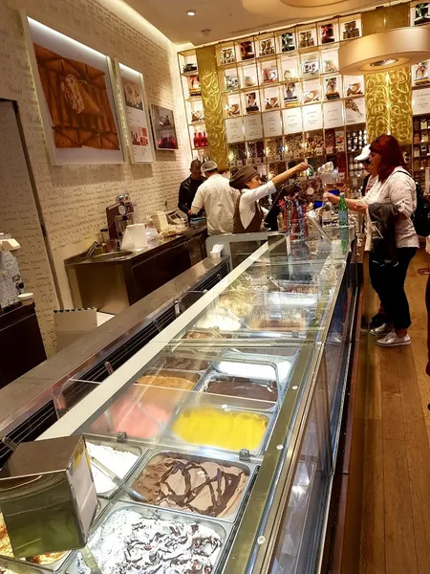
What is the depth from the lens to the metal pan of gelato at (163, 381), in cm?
149.2
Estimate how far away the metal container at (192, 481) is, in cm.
110.9
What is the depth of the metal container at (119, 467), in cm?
122.1
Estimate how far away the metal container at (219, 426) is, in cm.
131.9
